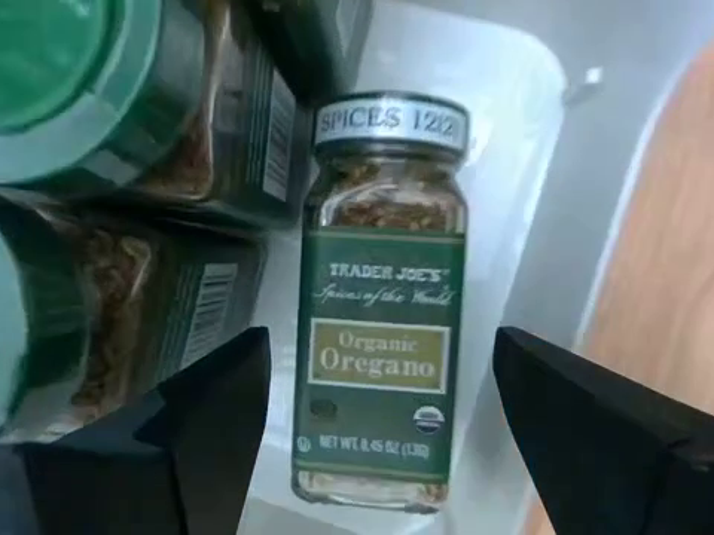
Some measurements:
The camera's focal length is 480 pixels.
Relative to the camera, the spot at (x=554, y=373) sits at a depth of 8.2 cm.
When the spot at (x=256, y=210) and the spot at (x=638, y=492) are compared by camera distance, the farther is the spot at (x=256, y=210).
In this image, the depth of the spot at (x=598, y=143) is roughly 15.8 cm.
